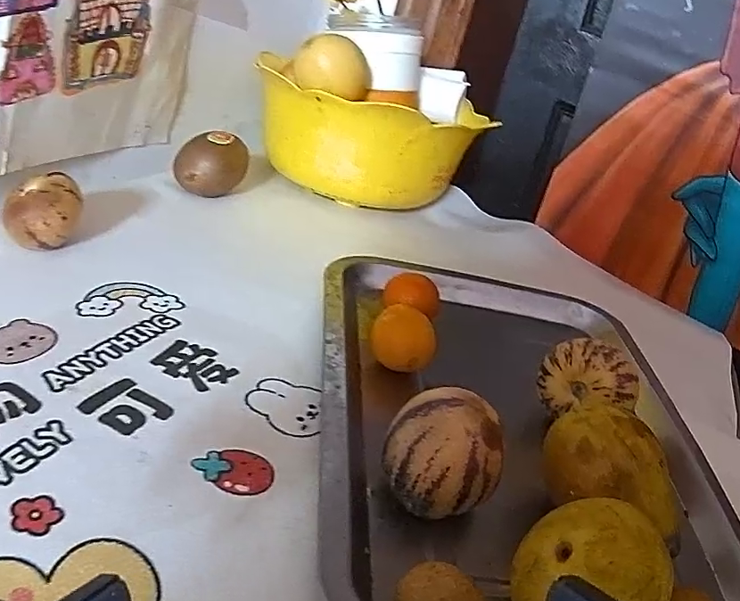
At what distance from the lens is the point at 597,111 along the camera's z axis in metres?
0.800

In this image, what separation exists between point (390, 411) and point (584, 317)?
0.655 ft

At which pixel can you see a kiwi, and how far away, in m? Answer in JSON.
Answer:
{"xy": [209, 163], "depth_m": 0.482}

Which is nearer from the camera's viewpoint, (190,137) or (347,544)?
(347,544)

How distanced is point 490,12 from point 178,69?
1.449 ft

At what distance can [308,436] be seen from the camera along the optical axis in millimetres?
274

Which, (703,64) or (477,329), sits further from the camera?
(703,64)

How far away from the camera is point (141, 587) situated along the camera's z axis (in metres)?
0.182

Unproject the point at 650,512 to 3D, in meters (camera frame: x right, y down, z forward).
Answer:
(0.110, 0.078, 0.232)

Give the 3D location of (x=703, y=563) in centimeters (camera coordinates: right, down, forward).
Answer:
(15.6, 11.4, 26.0)

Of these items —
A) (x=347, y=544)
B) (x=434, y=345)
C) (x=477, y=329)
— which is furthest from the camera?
(x=477, y=329)

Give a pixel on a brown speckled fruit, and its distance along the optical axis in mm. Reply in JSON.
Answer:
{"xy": [43, 209], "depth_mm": 341}

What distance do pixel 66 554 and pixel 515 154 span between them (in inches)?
30.98

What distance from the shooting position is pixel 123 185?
0.478m

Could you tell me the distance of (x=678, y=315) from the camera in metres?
0.579

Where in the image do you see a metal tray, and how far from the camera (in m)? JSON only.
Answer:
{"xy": [341, 517], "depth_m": 0.219}

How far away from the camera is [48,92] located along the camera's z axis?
1.229 feet

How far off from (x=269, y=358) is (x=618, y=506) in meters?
0.183

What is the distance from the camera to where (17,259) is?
342mm

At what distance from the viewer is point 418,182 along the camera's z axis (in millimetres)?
542

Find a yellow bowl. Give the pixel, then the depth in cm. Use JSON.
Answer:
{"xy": [359, 147], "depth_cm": 50.5}
